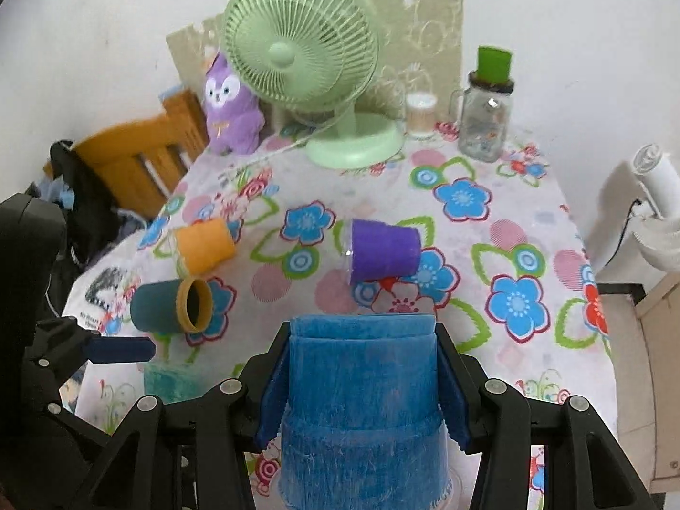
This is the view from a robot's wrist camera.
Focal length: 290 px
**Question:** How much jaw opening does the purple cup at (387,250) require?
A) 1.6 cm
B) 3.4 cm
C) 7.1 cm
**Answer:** C)

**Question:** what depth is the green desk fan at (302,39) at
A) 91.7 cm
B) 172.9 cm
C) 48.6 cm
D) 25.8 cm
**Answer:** D)

